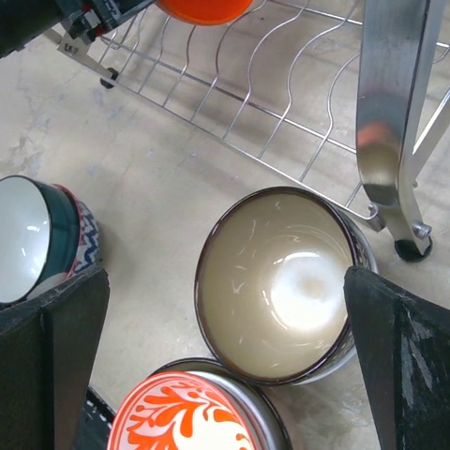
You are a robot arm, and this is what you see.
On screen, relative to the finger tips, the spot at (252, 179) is higher.
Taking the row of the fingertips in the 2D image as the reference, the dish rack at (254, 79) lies above it.
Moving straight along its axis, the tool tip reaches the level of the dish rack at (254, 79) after 260 mm.
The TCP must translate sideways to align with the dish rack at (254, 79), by 23 mm right.
